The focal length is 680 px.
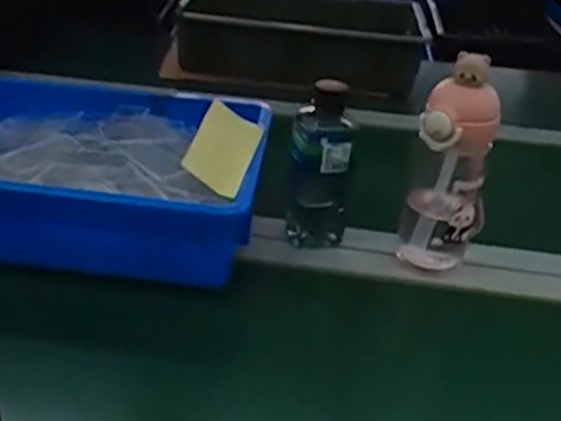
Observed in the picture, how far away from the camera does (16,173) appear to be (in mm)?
798

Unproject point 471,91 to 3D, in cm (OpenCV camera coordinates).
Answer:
(17.2, -10.7, 61.9)

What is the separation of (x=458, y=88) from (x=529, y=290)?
0.247 meters

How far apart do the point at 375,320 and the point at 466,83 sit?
0.338 meters

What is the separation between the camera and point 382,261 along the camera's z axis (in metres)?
0.721

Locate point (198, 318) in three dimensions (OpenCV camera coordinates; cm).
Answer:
(-8.7, 11.4, 71.3)

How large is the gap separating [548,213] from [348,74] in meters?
0.387

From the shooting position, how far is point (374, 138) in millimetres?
697

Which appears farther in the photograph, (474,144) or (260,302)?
(260,302)

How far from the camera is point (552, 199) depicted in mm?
1082

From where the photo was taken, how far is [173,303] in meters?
0.686

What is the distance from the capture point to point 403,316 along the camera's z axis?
0.850m

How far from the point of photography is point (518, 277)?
28.48 inches

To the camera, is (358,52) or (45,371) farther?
(358,52)

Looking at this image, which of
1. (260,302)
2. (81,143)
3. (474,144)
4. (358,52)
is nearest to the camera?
(474,144)

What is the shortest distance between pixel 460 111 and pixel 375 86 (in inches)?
21.94

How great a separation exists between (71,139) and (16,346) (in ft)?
1.028

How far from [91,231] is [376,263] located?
0.309 m

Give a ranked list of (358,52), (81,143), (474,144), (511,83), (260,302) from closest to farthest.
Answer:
(474,144), (260,302), (81,143), (358,52), (511,83)

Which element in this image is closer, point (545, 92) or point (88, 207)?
point (88, 207)

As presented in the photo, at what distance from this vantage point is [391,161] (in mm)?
725

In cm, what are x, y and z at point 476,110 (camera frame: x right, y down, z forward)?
(17.7, -9.0, 62.1)

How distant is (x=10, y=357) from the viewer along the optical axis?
2.141 ft
